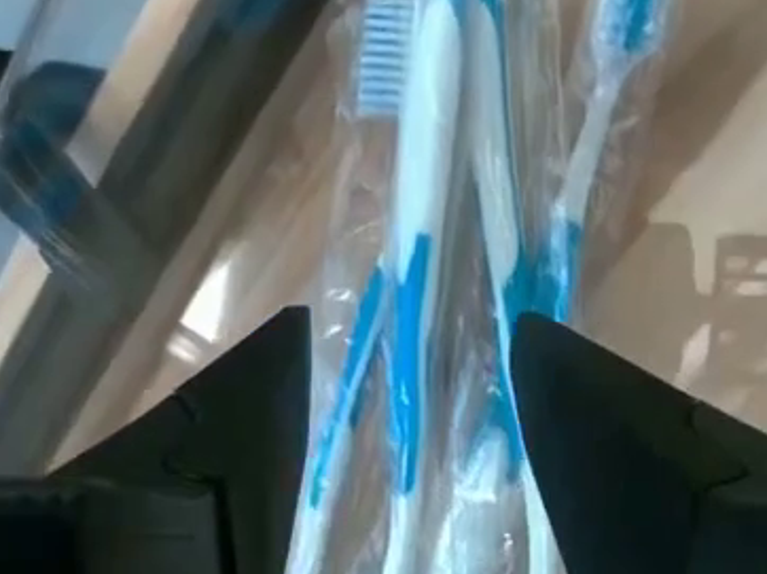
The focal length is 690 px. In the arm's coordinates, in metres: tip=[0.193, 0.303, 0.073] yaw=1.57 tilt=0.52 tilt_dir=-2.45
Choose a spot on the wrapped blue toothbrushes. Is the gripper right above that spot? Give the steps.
Wrapped blue toothbrushes: at (401, 335)
Where the gripper would land: (472, 328)
Error right in the image ≈ -0.015 m
Error up in the image ≈ -0.002 m
Image right, in the arm's axes = (cos(yaw), sin(yaw)) = (cos(1.57), sin(1.57)) = (0.001, 1.000)
Image up, in the arm's axes = (-sin(yaw), cos(yaw)) = (-1.000, 0.001)
Move = error right × image right + error up × image up = -0.015 × (0.001, 1.000) + (-0.002) × (-1.000, 0.001) = (0.002, -0.015) m
Goal = tip + move = (0.193, 0.303) + (0.002, -0.015) = (0.195, 0.288) m
Distance to move = √(0.002² + (-0.015)²) = 0.015 m
Lined up (within 0.02 m)? 0.015 < 0.02, so yes
